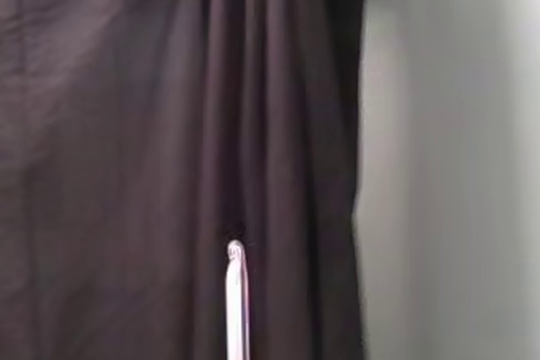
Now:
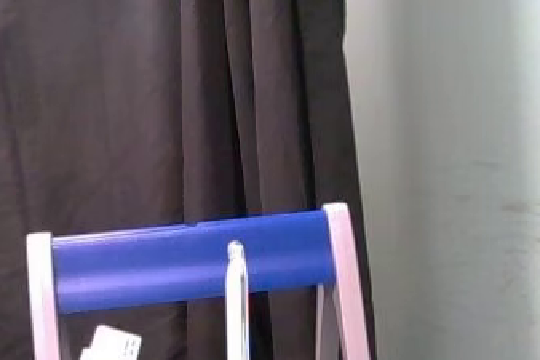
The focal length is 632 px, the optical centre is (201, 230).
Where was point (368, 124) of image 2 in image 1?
[380, 270]
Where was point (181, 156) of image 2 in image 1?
[194, 299]
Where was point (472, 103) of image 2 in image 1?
[480, 272]
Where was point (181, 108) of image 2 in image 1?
[197, 253]
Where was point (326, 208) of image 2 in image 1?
out of view
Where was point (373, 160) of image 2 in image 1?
[384, 307]
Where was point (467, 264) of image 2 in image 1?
out of view
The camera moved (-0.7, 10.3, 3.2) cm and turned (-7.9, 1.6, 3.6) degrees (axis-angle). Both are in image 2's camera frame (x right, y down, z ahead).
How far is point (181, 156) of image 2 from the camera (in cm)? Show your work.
In image 1: (194, 299)
Lens distortion: small
Corrected for the turn = (194, 299) rotated by (7.9, -1.6, -3.6) degrees = (178, 213)
Disparity in y = 213 - 156 = 57 px
Pixels from centre = 213 - 230 = -17 px
Depth = (focal length · move down - pixels from centre · move ahead) / disparity = (632 · 10.3 - (-17) · 3.2) / 57 = (6509.6 - (-54.4)) / 57 = 6564 / 57 = 115.2 cm
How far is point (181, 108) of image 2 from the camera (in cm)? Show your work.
In image 1: (197, 253)
Lens distortion: small
Corrected for the turn = (197, 253) rotated by (7.9, -1.6, -3.6) degrees = (178, 166)
Disparity in y = 166 - 108 = 58 px
Pixels from centre = 166 - 230 = -64 px
Depth = (focal length · move down - pixels from centre · move ahead) / disparity = (632 · 10.3 - (-64) · 3.2) / 58 = (6509.6 - (-204.8)) / 58 = 6714.4 / 58 = 115.8 cm
